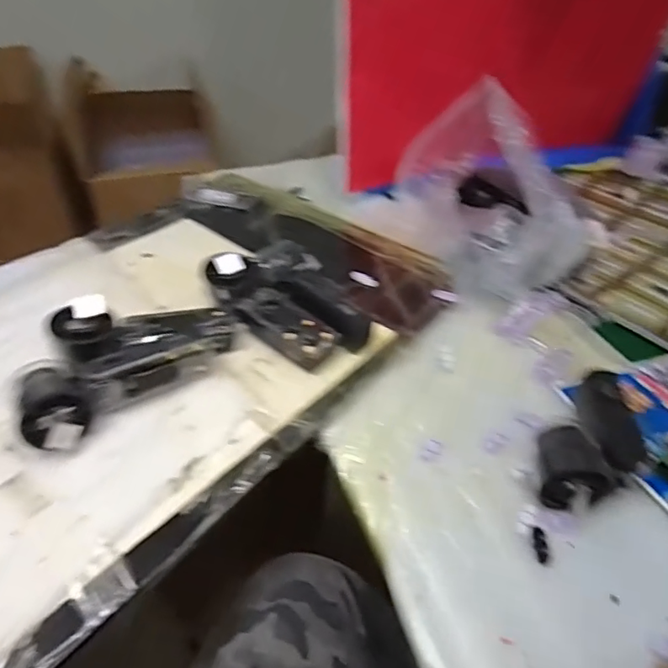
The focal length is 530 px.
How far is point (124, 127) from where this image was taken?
1.651 metres

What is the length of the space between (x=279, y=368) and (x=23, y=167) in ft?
3.914

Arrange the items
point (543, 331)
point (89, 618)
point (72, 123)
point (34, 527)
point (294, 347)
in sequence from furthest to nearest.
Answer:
point (72, 123) → point (543, 331) → point (294, 347) → point (34, 527) → point (89, 618)

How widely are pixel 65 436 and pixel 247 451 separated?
147mm

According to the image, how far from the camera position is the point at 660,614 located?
0.366 metres

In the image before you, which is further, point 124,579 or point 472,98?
point 472,98

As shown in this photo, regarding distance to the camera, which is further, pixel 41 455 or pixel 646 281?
pixel 646 281

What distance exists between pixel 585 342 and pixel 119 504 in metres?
0.490

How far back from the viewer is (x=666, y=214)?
0.871 meters

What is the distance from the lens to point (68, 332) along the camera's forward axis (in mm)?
468

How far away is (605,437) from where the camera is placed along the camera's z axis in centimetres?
44.0

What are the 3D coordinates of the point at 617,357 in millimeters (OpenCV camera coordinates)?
(310, 26, 579)

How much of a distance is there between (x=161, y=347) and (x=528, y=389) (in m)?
0.352

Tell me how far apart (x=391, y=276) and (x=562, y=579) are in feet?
1.263

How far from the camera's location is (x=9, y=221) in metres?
1.392

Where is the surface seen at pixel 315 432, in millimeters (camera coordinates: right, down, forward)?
(-17, 88, 473)

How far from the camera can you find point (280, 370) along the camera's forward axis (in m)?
0.524

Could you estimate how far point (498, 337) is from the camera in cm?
57.0

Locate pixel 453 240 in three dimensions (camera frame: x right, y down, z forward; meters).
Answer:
(0.153, -0.120, 0.681)

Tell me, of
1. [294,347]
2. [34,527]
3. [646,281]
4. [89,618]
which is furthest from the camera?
[646,281]

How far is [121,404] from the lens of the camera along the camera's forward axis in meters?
0.464

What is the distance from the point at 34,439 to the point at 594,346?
0.554m

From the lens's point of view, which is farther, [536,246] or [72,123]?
[72,123]
